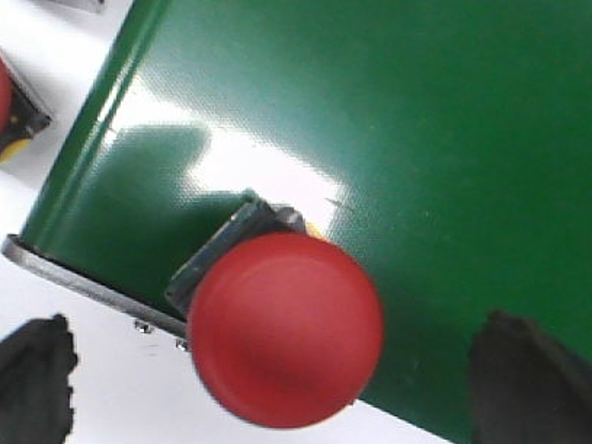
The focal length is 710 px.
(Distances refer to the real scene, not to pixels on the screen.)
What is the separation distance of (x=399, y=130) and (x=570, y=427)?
135 millimetres

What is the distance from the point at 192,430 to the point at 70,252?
4.50 inches

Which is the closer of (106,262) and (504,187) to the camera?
(106,262)

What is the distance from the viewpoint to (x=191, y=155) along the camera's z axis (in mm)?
204

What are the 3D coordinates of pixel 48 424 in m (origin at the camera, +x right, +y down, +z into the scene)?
(-0.038, 0.031, 0.109)

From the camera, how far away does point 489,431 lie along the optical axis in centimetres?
11.9

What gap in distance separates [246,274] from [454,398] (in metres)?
0.11

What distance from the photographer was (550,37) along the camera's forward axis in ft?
0.72

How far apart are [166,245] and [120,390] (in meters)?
0.10

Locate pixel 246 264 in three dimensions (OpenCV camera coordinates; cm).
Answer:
(-1.0, 0.9, 14.7)

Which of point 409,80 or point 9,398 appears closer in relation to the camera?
point 9,398

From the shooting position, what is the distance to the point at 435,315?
224 millimetres

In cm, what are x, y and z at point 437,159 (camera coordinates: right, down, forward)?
(4.3, -1.9, 21.8)

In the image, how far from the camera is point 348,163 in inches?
8.40

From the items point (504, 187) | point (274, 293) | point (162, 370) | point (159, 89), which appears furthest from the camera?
point (162, 370)

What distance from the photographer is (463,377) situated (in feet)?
0.75

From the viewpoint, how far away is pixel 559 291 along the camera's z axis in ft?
0.76

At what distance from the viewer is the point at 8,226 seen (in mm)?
263

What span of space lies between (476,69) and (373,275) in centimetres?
7.0

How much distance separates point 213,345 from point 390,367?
9.2 cm

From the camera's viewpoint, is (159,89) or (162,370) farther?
(162,370)

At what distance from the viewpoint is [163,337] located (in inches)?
10.94

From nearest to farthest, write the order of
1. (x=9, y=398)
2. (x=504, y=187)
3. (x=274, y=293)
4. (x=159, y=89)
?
(x=9, y=398), (x=274, y=293), (x=159, y=89), (x=504, y=187)
